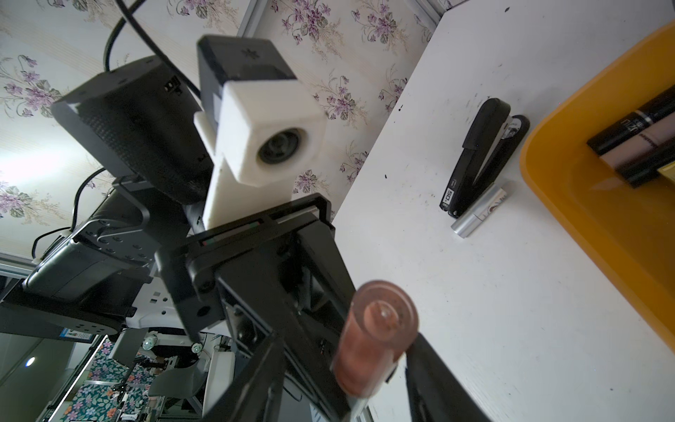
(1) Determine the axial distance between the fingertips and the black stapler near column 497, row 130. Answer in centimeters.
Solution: Around 25.2 centimeters.
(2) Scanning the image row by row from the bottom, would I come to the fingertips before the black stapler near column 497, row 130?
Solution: Yes.
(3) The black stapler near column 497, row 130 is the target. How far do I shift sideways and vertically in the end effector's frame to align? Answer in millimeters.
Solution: Right: 200 millimeters, up: 37 millimeters.
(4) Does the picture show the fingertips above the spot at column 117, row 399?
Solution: Yes.
